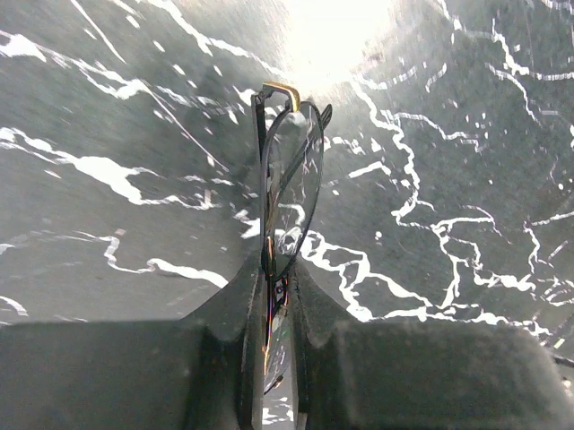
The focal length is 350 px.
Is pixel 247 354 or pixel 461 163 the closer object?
pixel 247 354

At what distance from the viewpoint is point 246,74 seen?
143 mm

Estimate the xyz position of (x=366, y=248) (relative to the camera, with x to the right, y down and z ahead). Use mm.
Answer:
(49, 18, 199)

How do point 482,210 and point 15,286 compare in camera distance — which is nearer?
point 15,286

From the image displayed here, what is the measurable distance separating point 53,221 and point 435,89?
184 millimetres

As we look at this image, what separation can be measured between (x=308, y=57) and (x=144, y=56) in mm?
65

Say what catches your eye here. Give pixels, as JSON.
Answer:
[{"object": "folded sunglasses", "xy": [287, 178]}]

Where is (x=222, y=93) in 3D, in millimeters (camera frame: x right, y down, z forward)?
(-24, -51, 145)

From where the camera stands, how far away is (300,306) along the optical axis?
89 mm

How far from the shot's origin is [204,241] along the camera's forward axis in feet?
0.572

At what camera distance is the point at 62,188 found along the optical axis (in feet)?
0.485

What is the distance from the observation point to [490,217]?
0.687 ft

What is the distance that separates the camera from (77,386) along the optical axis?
0.030 metres

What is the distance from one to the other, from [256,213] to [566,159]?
0.602ft

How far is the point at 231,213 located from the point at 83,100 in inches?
3.03

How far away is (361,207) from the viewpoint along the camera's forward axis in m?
0.186

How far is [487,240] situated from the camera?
0.716ft
